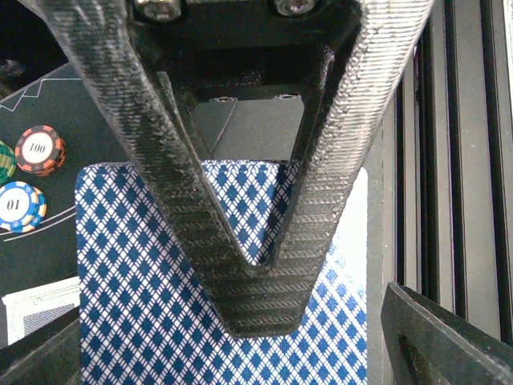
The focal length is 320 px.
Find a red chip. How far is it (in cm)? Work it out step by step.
Position in the image: (40, 150)
Endpoints: (19, 167), (59, 135)
Size in the image = √((59 - 19)² + (167 - 135)²) = 51 px
Physical size ≈ 4.2 cm
Distance from the camera = focal length · physical size / size in the image = 320 · 4.2 / 51 = 26.4 cm
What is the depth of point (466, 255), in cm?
22.6
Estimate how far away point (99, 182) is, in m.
0.066
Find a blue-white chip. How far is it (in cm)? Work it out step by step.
Position in the image: (20, 206)
Endpoints: (19, 181), (19, 227)
Size in the image = 227 - 181 = 46 px
Physical size ≈ 3.9 cm
Distance from the camera = focal length · physical size / size in the image = 320 · 3.9 / 46 = 27.1 cm
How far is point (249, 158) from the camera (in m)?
0.256
